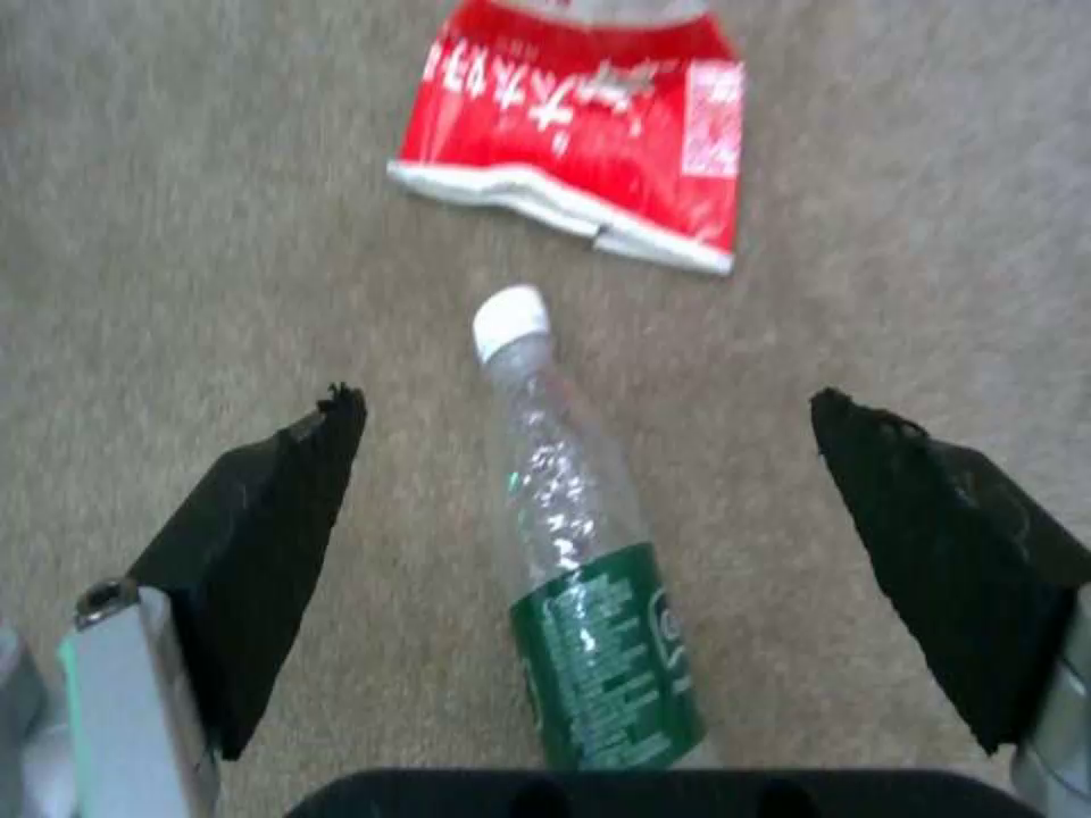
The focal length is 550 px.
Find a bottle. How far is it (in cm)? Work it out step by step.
Location: (579, 557)
Edges: (510, 547), (639, 514)
Span in pixels = √((639 - 510)² + (547 - 514)²) = 133 px
Real span ≈ 5.3 cm
Distance from the camera = focal length × real span / span in pixels = 550 × 5.3 / 133 = 21.9 cm
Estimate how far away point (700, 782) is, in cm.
4.9
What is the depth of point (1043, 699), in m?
0.075
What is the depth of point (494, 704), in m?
0.249
